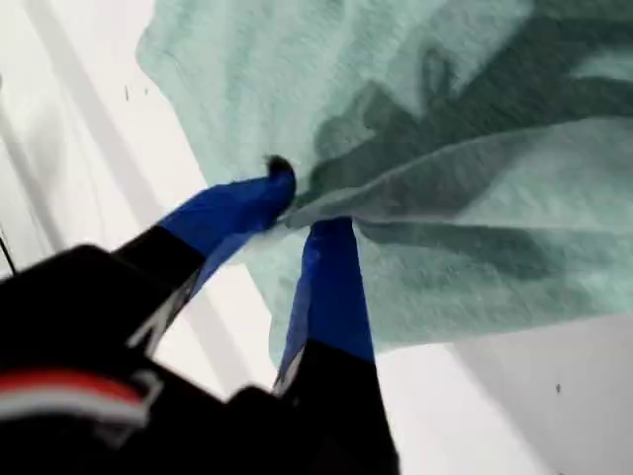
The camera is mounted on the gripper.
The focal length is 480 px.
Is the spot at (x=407, y=393) nearer to the camera than the spot at (x=47, y=177), or the other way round?
A. the spot at (x=407, y=393)
B. the spot at (x=47, y=177)
A
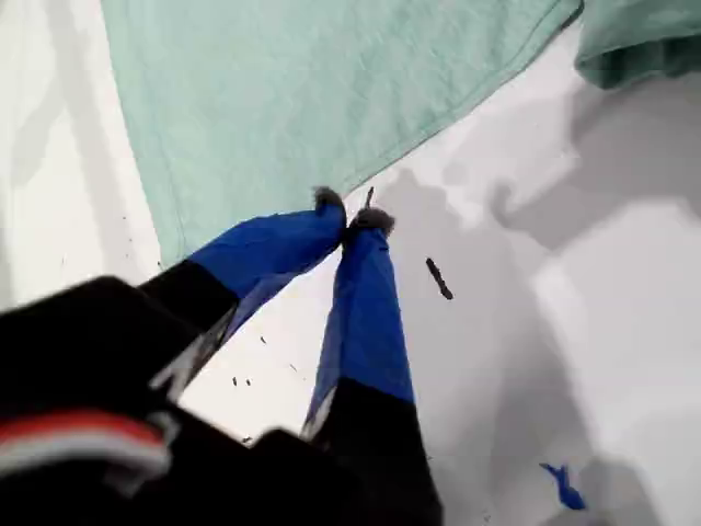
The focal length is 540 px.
Is the spot at (x=525, y=217) nearer to the camera than the spot at (x=651, y=34), or the other way round?
A. the spot at (x=651, y=34)
B. the spot at (x=525, y=217)
A
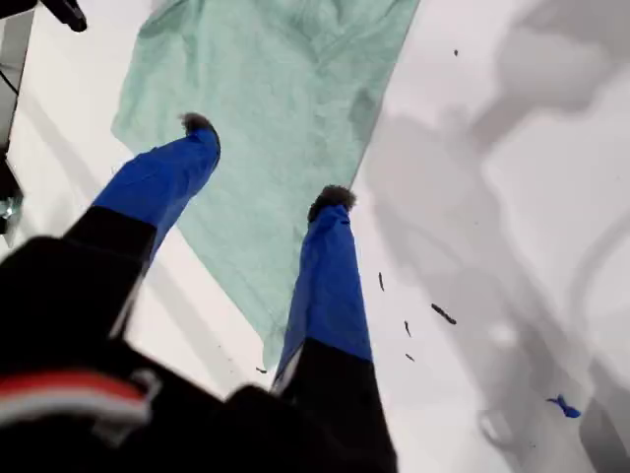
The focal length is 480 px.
Is the spot at (x=551, y=321) nearer to the camera than the spot at (x=628, y=137), or the other way round?
A. the spot at (x=628, y=137)
B. the spot at (x=551, y=321)
A
